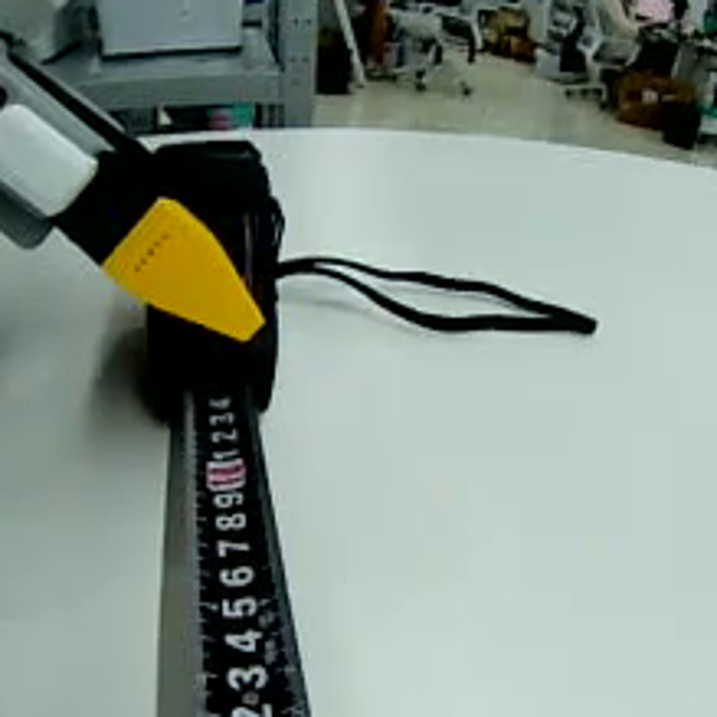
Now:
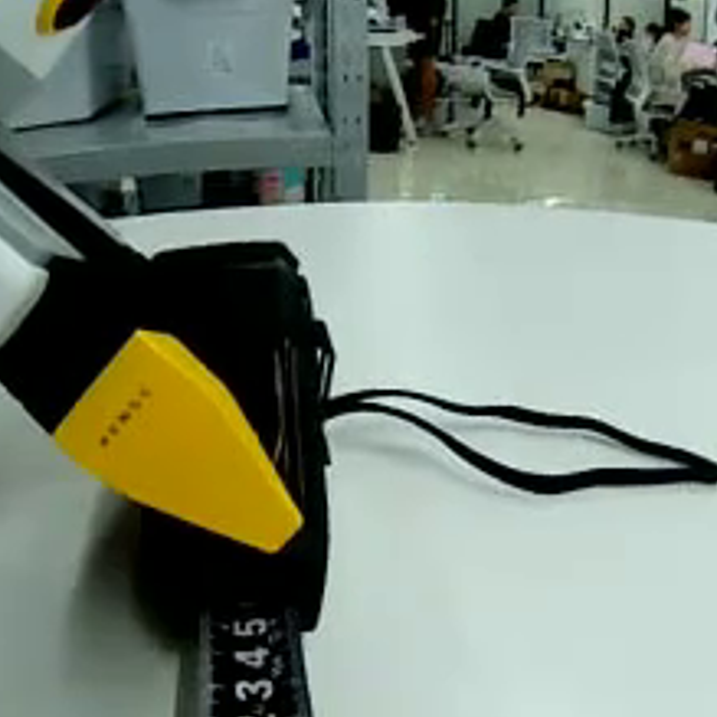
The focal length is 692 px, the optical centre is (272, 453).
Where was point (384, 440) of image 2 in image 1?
[323, 296]
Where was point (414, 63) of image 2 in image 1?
[365, 8]
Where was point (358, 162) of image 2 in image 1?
[305, 101]
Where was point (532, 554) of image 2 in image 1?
[438, 373]
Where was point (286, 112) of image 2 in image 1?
[239, 53]
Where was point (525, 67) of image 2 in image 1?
[477, 14]
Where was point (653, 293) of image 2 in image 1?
[561, 204]
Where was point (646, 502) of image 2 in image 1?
[535, 345]
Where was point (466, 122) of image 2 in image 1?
[416, 66]
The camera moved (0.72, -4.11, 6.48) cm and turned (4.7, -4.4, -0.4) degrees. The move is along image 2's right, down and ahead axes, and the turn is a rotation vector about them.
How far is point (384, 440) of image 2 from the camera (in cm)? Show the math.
Same point in image 1: (323, 296)
Lens distortion: small
Without the rotation = (323, 296) rotated by (-4.7, 4.4, 0.4) degrees = (377, 354)
Shift in y = 354 - 440 = -86 px
Pixels from centre = 354 - 453 = -99 px
Depth = (focal length · move down - pixels from centre · move ahead) / shift = (692 · (-4.11) - (-99) · 6.48) / (-86) = (-2844.12 - (-641.52)) / (-86) = -2202.6 / (-86) = 25.6 cm
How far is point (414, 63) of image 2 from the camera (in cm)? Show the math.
Same point in image 1: (365, 8)
Lens distortion: too large to triangulate
Estimated depth ≈ 406.8 cm
